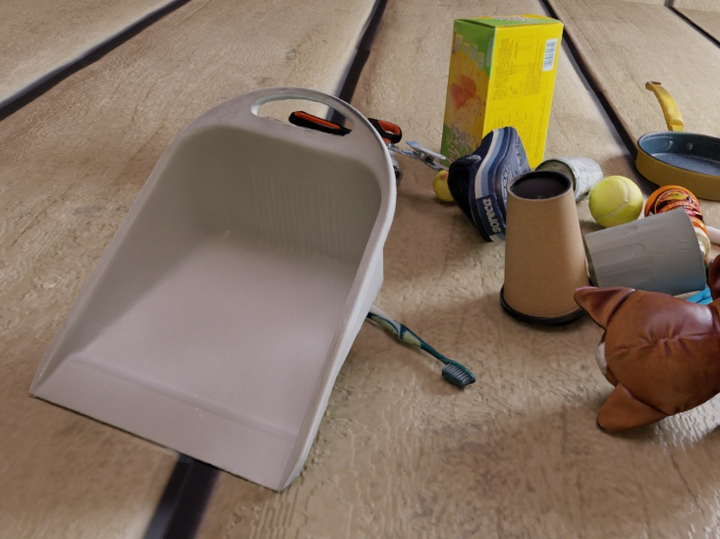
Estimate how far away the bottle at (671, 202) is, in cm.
103.1
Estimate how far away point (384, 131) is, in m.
1.113
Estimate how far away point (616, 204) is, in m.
1.056
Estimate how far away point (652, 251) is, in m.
0.866
